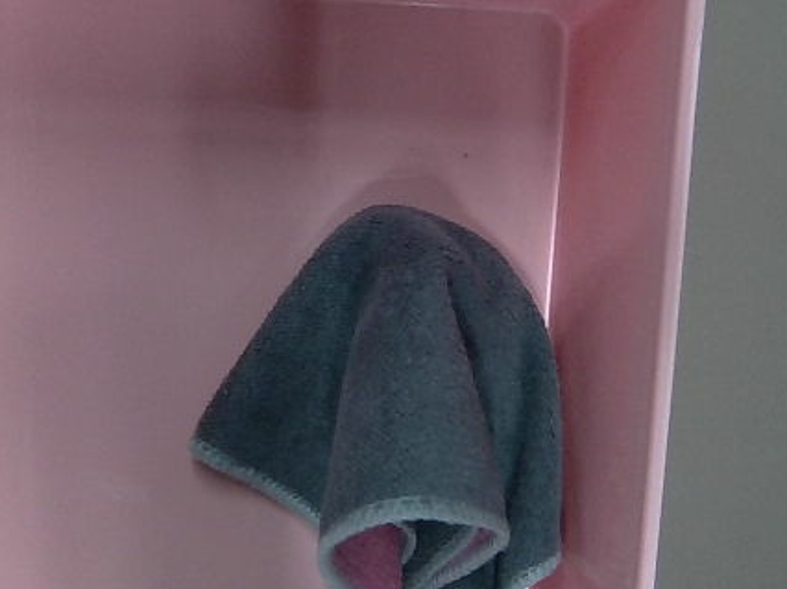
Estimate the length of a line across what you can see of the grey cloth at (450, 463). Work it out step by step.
True size ≈ 12.7 cm
Opposite edges: (286, 290), (550, 569)
Size in the image = √((550 - 286)² + (569 - 290)²) = 384 px
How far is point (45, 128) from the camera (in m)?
0.298
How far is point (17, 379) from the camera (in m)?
0.306
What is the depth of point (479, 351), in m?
0.286
